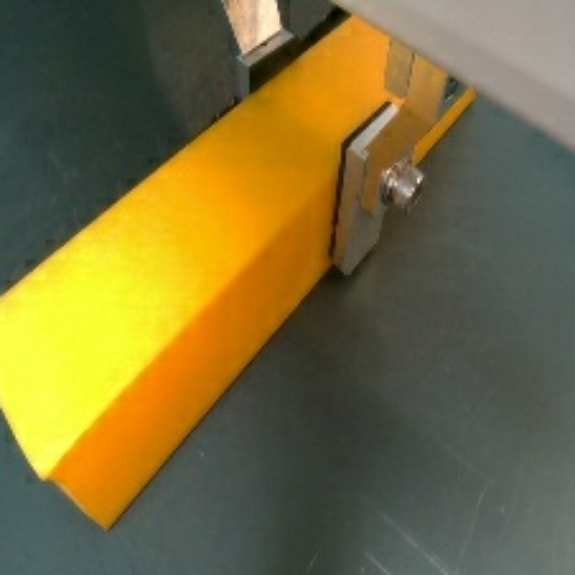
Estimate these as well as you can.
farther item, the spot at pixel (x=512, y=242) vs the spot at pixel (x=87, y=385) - the spot at pixel (x=512, y=242)
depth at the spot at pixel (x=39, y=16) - 0.139 meters
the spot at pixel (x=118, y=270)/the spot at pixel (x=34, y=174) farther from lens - the spot at pixel (x=34, y=174)
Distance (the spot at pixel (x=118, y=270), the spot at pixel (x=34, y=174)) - 0.067 meters
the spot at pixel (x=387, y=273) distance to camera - 0.143 meters
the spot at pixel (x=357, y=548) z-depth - 0.102 meters
